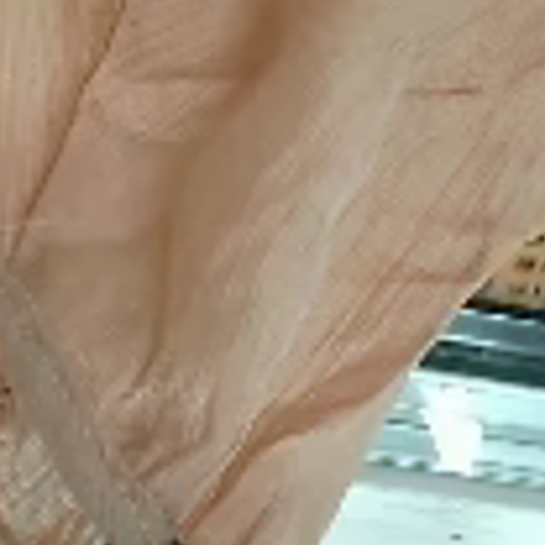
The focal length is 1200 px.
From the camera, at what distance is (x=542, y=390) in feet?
1.375

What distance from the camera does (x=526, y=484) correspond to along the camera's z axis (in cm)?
43.4

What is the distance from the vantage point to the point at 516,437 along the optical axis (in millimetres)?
426

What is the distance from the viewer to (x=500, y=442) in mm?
427

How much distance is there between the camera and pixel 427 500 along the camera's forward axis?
0.434 meters

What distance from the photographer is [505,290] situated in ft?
1.314

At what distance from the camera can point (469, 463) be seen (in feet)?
1.410
